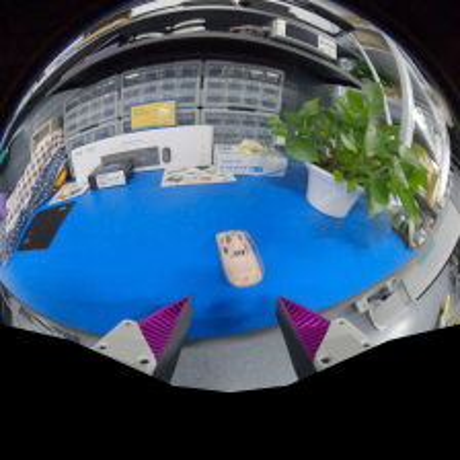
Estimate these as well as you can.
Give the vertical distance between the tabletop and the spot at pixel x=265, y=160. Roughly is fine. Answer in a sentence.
Relative to the tabletop, the height of the spot at pixel x=265, y=160 is 5 centimeters.
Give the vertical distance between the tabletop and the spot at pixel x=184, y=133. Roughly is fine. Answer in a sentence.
Relative to the tabletop, the height of the spot at pixel x=184, y=133 is 12 centimeters.
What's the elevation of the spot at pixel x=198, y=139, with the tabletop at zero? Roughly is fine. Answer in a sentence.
The spot at pixel x=198, y=139 is 10 centimeters above the tabletop.
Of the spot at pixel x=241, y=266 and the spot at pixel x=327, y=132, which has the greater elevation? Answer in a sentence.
Of the spot at pixel x=241, y=266 and the spot at pixel x=327, y=132, the spot at pixel x=327, y=132 is higher.
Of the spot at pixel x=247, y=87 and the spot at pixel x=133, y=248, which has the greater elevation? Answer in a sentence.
The one that's higher is the spot at pixel x=247, y=87.
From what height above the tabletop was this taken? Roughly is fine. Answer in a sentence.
The camera is 22 centimeters above the tabletop.
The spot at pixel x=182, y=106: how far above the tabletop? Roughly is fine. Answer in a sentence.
The spot at pixel x=182, y=106 is 21 centimeters above the tabletop.
